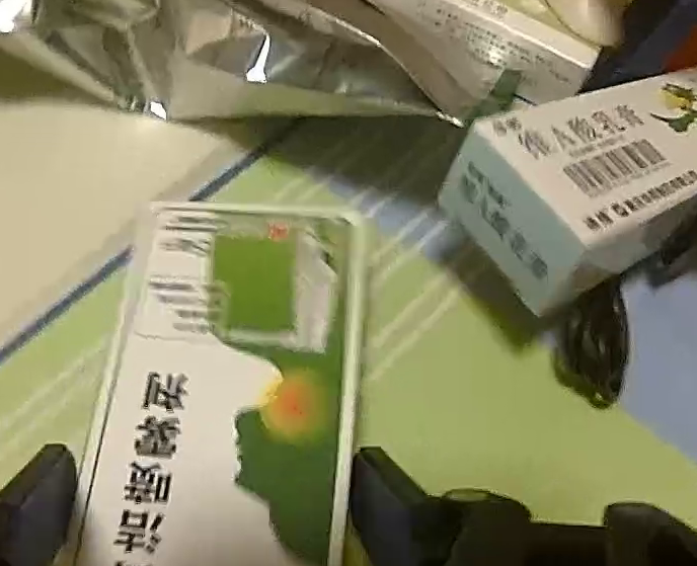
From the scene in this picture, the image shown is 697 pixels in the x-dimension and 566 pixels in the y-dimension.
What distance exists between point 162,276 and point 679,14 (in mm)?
152

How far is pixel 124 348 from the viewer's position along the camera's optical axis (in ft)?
0.524

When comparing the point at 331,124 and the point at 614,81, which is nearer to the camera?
the point at 614,81

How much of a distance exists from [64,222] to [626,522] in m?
0.175

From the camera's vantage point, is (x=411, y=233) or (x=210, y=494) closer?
(x=210, y=494)

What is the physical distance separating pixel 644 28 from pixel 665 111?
0.023m

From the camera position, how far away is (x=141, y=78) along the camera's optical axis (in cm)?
21.4

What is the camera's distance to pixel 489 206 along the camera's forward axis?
0.166 meters

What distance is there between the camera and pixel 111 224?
0.690ft

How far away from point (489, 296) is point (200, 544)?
10.7 cm

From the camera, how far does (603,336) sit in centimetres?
19.0

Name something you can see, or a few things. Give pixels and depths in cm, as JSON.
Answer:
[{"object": "crumpled silver foil pouch", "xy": [151, 38], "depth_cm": 19.7}]

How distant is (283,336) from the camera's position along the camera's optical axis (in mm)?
164

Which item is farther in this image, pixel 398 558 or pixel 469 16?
pixel 469 16

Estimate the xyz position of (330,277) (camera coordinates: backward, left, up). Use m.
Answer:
(-0.174, 0.004, 0.001)

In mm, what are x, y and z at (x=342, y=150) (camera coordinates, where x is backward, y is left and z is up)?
(-231, 1, 41)

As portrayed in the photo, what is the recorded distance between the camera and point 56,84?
238 millimetres

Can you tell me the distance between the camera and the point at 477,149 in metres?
0.163
